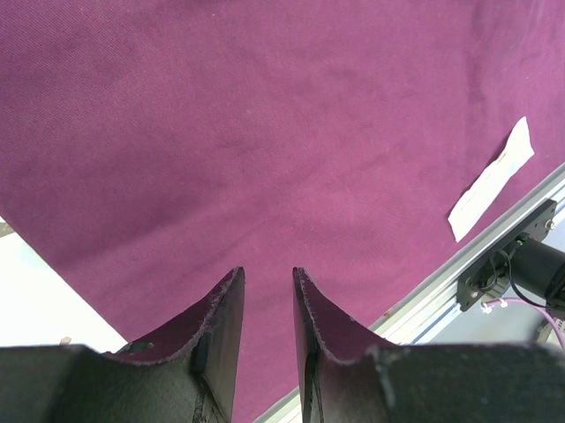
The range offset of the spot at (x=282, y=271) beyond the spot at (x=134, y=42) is 4.0 inches.
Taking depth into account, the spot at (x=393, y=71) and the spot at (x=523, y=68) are 6.5 inches apart.
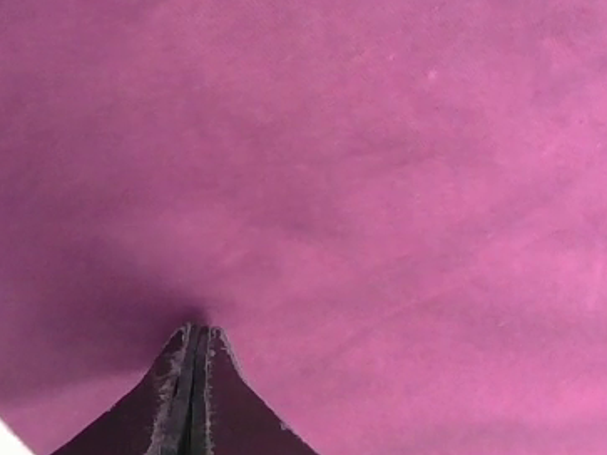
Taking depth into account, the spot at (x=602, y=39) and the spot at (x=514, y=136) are 1.1 inches apart.
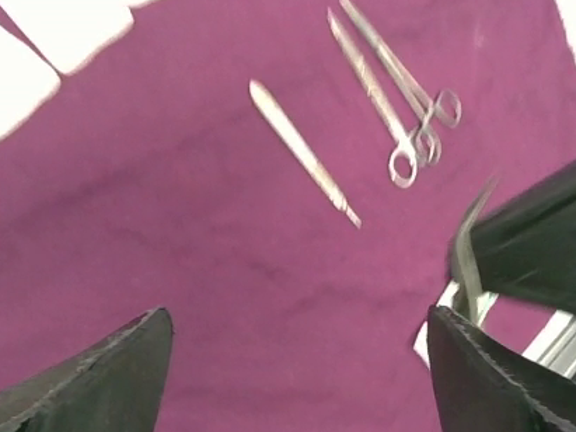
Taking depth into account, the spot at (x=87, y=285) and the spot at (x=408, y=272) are 8.9 inches apart.
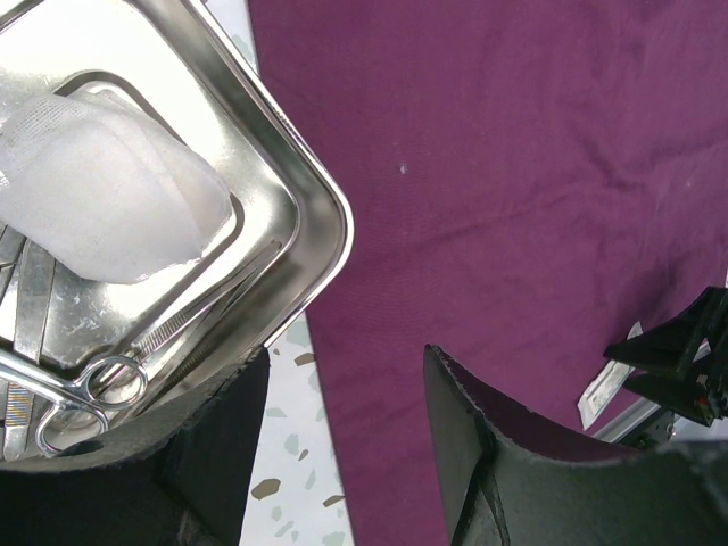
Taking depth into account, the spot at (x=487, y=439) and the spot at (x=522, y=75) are 11.6 inches apart.
